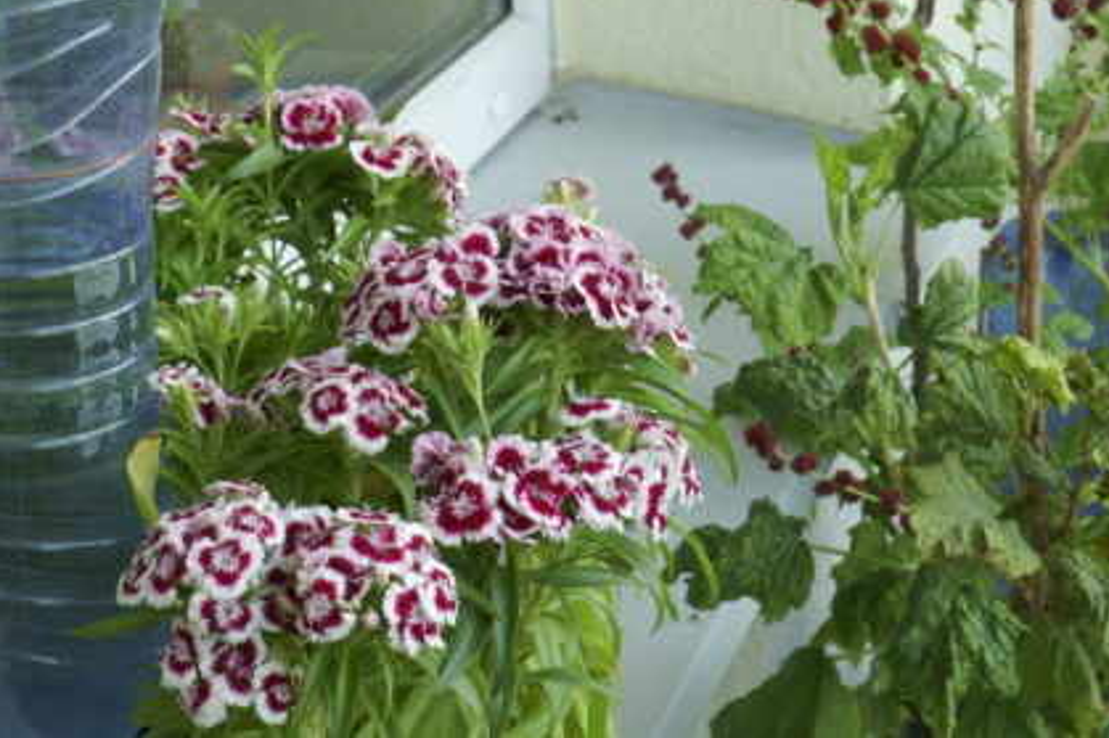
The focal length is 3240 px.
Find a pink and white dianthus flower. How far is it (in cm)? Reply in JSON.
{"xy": [557, 477], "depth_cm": 84.7}
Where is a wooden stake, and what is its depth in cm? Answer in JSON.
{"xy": [1028, 120], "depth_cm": 101.7}
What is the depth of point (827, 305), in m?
1.073
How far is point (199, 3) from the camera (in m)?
1.290
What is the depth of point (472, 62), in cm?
150.0
